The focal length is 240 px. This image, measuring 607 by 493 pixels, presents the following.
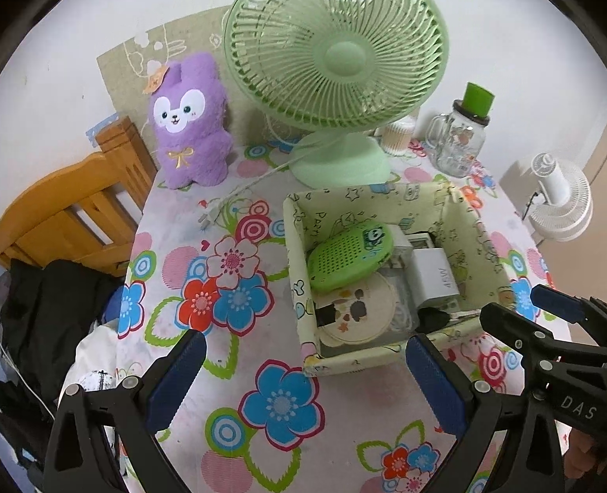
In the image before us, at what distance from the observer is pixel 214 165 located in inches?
13.64

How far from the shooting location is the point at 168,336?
236mm

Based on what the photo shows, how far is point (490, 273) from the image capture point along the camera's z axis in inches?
7.10

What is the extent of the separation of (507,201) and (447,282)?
34.2 cm

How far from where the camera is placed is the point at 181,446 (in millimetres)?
164

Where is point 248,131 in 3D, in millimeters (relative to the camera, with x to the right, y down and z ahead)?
(-105, -220, 413)

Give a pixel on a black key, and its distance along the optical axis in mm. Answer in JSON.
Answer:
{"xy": [435, 318], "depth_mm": 207}

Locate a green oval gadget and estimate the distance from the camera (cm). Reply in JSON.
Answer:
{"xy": [349, 255], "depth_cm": 21.6}

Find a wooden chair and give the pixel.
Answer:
(67, 216)

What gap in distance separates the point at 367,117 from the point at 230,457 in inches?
14.78

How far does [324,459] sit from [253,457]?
71 mm

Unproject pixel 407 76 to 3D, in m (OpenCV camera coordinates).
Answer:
(0.094, -0.158, 0.165)

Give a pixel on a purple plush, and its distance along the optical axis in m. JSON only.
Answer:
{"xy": [188, 122], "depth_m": 0.286}

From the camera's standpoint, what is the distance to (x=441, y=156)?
370 millimetres

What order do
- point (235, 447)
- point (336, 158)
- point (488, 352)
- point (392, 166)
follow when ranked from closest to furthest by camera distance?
point (235, 447)
point (488, 352)
point (336, 158)
point (392, 166)

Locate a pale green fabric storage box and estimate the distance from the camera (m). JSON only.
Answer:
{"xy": [298, 263], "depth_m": 0.179}

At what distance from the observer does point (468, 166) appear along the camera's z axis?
350mm

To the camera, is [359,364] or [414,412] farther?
[414,412]

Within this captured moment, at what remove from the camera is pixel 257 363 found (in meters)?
0.222

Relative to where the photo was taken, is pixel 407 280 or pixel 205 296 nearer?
pixel 407 280

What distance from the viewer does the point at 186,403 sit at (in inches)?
7.62

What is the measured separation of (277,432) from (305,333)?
13.1 cm
